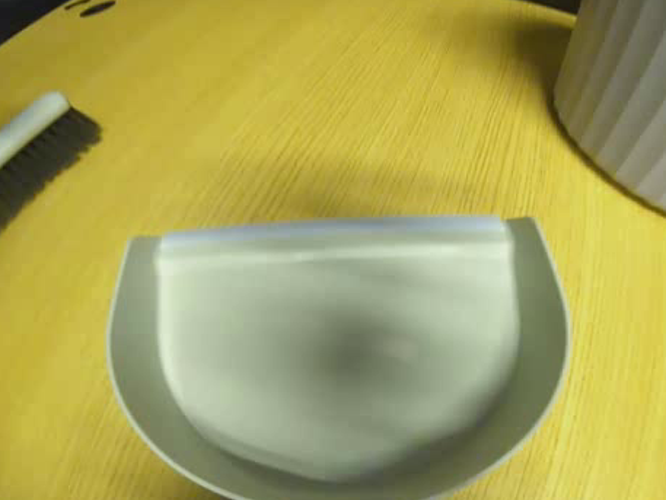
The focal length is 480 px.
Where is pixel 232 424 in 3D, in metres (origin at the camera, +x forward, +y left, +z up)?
(0.166, 0.040, -0.076)

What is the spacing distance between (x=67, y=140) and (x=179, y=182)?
9.9cm

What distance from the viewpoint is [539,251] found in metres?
0.18

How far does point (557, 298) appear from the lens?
16.3cm

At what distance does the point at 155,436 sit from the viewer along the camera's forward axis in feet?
0.47

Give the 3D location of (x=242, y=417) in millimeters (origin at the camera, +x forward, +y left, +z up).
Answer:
(168, 36, -73)

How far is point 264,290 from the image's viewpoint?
0.19 metres

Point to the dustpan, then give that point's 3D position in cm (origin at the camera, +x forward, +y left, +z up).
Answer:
[337,344], at (17.9, -0.2, -4.2)

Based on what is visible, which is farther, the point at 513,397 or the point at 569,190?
the point at 569,190

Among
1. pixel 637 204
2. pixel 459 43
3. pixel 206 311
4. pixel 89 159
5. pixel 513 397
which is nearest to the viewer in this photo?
pixel 513 397

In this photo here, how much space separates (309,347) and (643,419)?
0.581 feet

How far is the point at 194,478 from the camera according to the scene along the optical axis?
13.3 cm

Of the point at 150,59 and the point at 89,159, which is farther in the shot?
the point at 150,59

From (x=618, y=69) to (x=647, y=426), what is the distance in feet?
0.74

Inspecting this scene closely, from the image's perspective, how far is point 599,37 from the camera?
0.22 meters

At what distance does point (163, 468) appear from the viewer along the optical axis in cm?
18.2

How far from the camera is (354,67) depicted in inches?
14.10

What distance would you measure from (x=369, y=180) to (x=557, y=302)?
150 mm
